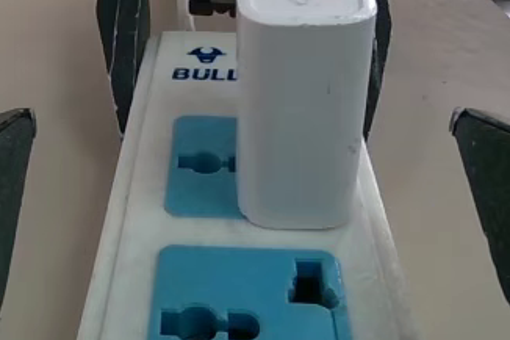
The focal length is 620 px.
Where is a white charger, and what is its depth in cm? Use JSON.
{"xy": [305, 83], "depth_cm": 11.2}
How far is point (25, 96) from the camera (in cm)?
23.6
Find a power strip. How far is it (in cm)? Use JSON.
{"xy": [251, 334], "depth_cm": 11.3}
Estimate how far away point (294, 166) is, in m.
0.121
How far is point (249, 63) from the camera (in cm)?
11.2
